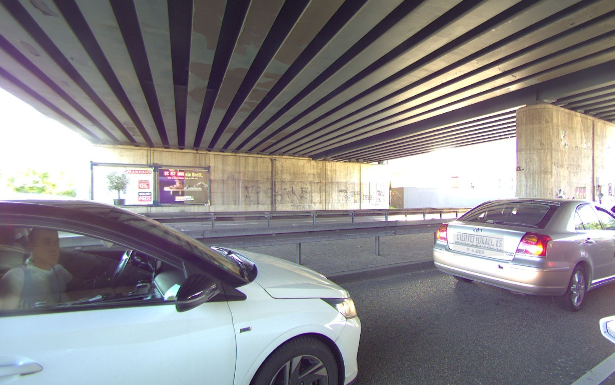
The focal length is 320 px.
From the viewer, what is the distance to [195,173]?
24.3 m

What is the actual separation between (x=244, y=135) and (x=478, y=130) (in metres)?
14.9

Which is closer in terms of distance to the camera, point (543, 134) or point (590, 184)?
point (543, 134)

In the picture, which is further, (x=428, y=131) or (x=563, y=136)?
(x=428, y=131)

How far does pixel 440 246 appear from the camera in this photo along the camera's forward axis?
4861mm

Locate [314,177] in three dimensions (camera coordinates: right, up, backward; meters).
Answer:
(0.40, 1.57, -29.79)

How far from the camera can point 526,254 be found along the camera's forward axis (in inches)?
155

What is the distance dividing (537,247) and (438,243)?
131 centimetres

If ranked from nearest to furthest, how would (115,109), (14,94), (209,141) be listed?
(14,94)
(115,109)
(209,141)

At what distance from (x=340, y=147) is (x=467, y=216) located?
2417 centimetres

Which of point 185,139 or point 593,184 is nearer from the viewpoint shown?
point 593,184

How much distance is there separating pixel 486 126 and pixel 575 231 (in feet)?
52.2

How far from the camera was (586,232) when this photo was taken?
452cm

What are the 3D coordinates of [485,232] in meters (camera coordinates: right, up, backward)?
(2.40, -0.50, -4.32)

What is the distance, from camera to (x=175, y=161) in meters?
23.6

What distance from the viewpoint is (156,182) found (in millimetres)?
22922

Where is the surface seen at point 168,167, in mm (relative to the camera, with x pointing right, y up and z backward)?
(-10413, 1909, -23308)

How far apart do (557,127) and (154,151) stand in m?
23.5

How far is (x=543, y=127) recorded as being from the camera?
12070 mm

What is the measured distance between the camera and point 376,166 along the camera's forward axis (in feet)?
111

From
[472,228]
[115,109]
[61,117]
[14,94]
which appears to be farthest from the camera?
[61,117]

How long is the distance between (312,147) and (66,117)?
52.5 feet

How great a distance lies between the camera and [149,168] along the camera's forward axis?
22.7 m
